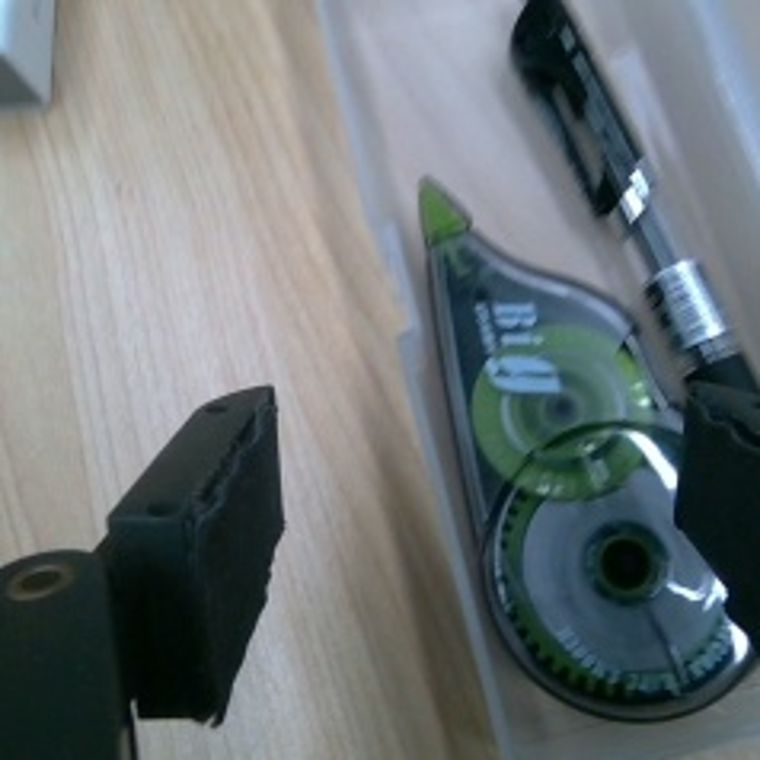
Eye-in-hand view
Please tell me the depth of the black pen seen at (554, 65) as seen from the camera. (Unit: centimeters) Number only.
14.5
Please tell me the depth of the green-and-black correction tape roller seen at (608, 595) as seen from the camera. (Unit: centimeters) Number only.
11.2
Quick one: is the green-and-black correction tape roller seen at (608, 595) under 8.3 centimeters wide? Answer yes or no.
yes
